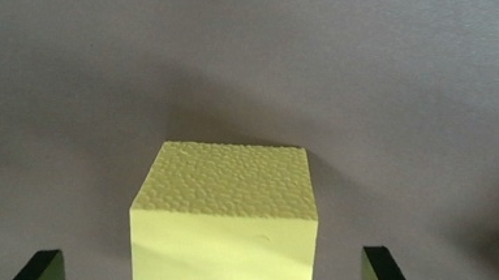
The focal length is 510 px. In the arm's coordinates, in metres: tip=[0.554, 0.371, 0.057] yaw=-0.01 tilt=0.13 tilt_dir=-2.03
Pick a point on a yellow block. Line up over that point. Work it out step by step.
Yellow block: at (224, 220)
Going straight down, the gripper lands at: (213, 256)
Offset right in the image ≈ 0.004 m
Offset up in the image ≈ 0.013 m
Image right, in the arm's axes = (cos(yaw), sin(yaw)) = (cos(-0.01), sin(-0.01)) = (1.000, -0.010)
Image up, in the arm's axes = (-sin(yaw), cos(yaw)) = (0.010, 1.000)
Move = offset right * image right + offset up * image up = 0.004 * (1.000, -0.010) + 0.013 * (0.010, 1.000) = (0.004, 0.013) m
Goal = tip + move = (0.554, 0.371) + (0.004, 0.013) = (0.558, 0.384) m
Distance to move = sqrt(0.004^2 + 0.013^2) = 0.014 m
Already lined up (within 0.02 m)? 0.014 < 0.02, so yes
